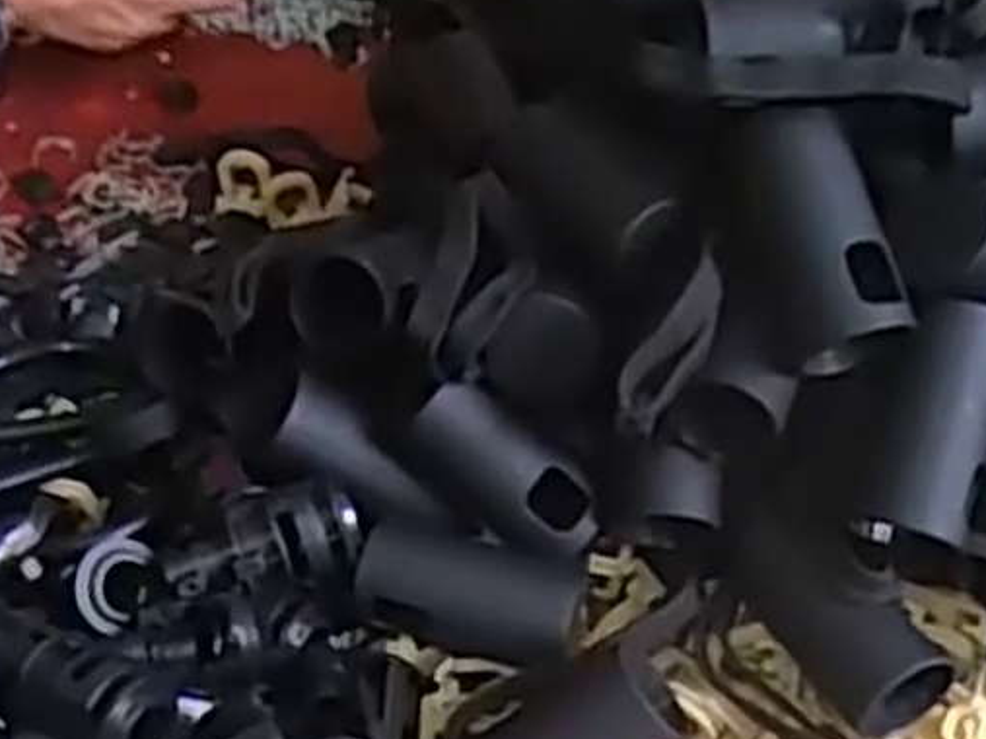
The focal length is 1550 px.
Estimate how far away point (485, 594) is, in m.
0.42
